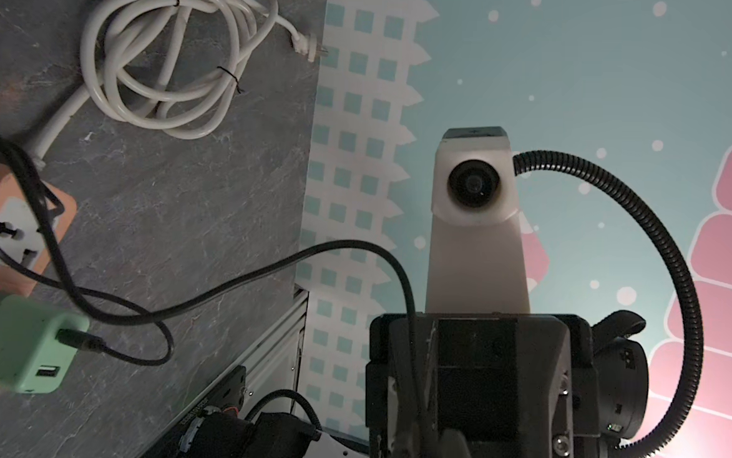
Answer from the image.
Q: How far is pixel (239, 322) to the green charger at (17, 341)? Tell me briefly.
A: About 14.1 inches.
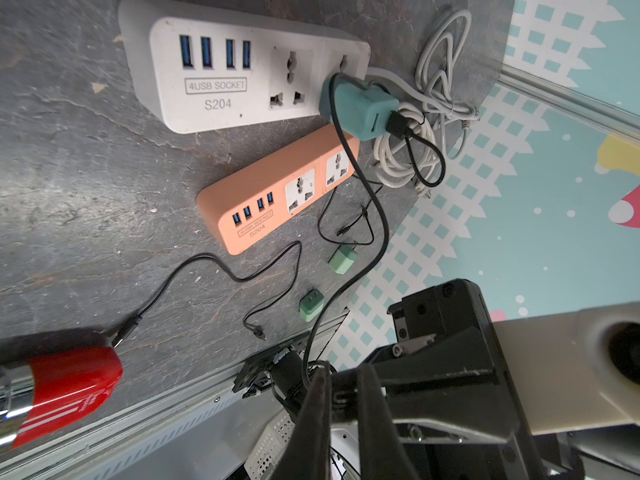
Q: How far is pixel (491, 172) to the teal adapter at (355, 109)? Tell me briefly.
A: About 25.2 inches.
